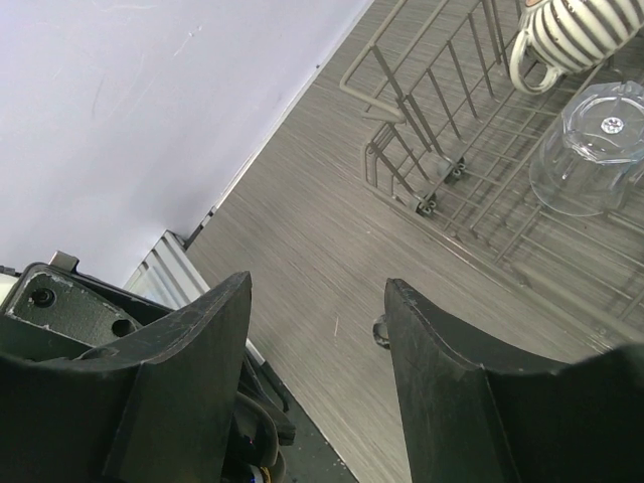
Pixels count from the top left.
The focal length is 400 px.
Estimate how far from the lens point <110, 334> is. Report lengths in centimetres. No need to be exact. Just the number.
16
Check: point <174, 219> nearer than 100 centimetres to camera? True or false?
True
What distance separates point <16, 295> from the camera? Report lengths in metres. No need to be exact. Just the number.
0.15
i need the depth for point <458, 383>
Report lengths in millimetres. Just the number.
69
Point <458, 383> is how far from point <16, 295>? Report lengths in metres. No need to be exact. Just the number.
0.16
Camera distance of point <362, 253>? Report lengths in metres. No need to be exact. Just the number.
0.49
